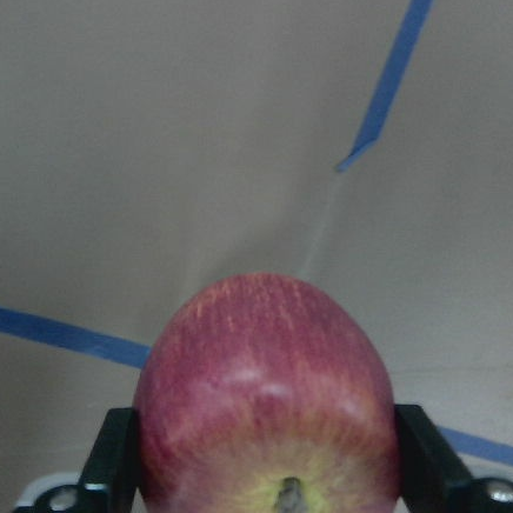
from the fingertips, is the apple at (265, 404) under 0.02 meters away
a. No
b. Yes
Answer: a
